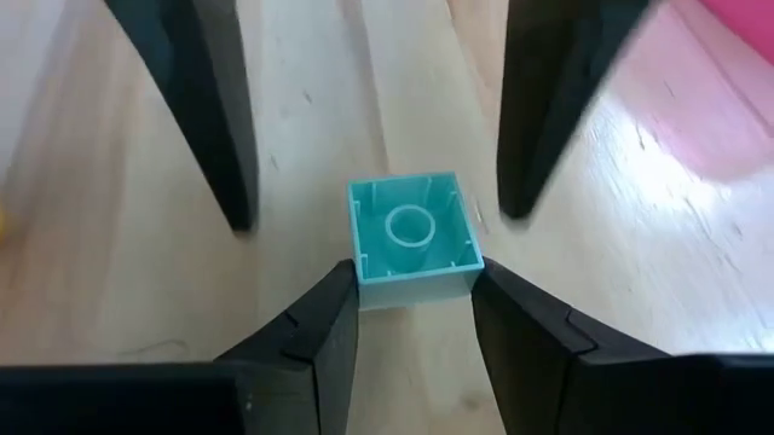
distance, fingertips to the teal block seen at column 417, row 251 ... 1.3 centimetres.
